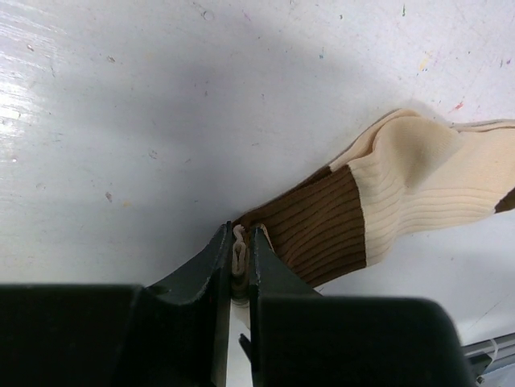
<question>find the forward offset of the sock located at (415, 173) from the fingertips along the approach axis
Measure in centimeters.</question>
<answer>4.6 cm ahead.</answer>
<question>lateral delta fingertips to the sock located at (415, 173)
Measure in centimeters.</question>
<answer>That's 9.8 cm right.</answer>
